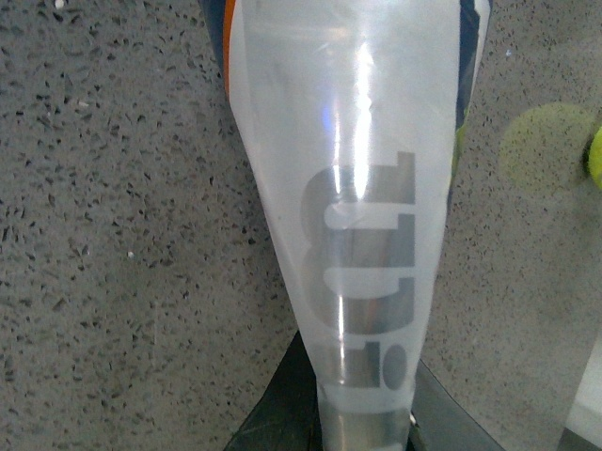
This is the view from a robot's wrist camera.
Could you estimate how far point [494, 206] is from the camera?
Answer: 219 mm
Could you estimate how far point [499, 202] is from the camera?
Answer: 221 mm
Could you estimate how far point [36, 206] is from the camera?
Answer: 106 mm
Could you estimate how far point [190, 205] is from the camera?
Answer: 128 mm
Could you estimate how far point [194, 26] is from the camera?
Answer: 117 mm
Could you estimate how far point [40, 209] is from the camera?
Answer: 106 mm
